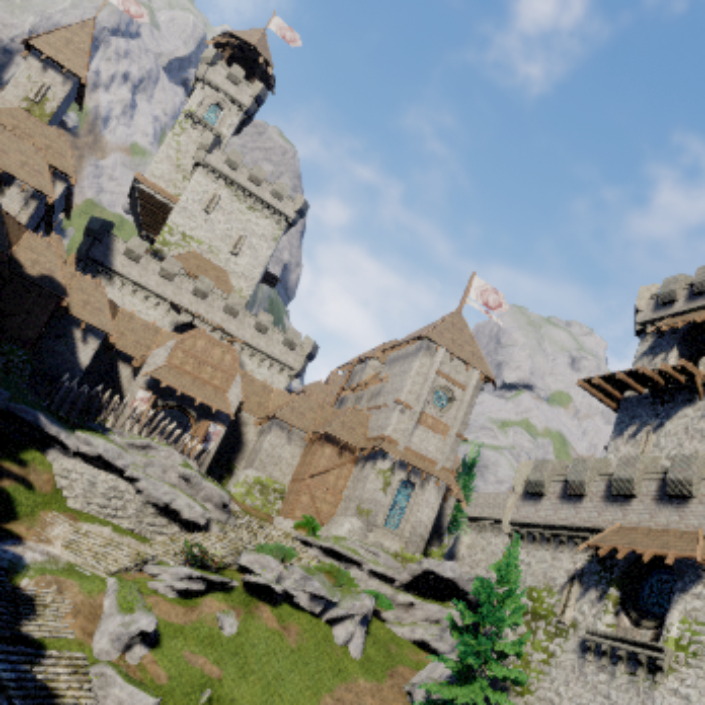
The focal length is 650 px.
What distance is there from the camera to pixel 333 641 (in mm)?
32589

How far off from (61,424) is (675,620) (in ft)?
99.3

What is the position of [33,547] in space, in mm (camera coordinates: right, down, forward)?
(-13352, 8684, 29658)

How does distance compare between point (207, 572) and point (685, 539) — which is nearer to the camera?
point (685, 539)

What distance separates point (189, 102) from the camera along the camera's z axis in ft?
247

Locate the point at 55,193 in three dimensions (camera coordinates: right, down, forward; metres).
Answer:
(-18.83, -9.78, 48.93)

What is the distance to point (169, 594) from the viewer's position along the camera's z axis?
29.8 meters

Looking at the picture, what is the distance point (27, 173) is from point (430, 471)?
103ft

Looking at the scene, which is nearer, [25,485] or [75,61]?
[25,485]

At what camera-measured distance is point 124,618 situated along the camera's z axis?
26445 millimetres

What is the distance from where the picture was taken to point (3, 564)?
1061 inches

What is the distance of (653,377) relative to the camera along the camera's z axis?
35.1 m

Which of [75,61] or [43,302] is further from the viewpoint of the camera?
[75,61]

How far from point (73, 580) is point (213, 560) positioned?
6221mm

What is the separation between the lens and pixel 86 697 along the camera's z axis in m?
23.3

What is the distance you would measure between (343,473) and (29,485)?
19917mm

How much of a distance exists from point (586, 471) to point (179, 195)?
55.9m

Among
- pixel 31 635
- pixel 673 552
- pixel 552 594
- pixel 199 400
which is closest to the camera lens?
pixel 673 552

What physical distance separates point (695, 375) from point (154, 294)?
151 ft

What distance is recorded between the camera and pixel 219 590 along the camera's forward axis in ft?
103

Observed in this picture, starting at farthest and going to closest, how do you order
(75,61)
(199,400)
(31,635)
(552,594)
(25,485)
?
(75,61) > (199,400) > (25,485) > (552,594) > (31,635)

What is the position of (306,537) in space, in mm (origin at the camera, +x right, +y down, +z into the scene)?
(-2737, 12179, 41562)

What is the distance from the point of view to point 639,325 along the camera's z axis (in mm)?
40380
